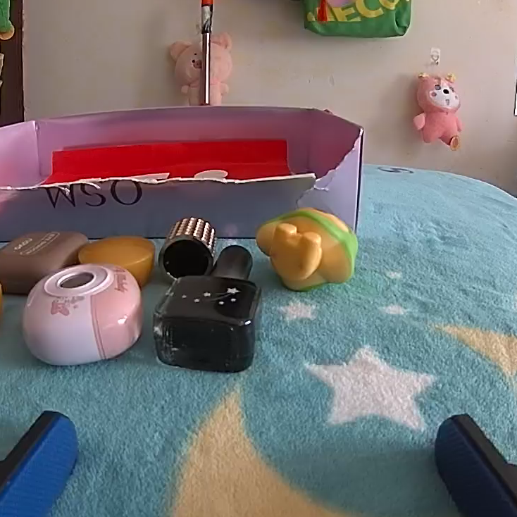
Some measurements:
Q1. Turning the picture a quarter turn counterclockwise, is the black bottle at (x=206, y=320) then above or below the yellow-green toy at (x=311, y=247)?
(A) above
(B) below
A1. B

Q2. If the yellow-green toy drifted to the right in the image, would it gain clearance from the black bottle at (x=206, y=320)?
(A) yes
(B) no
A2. A

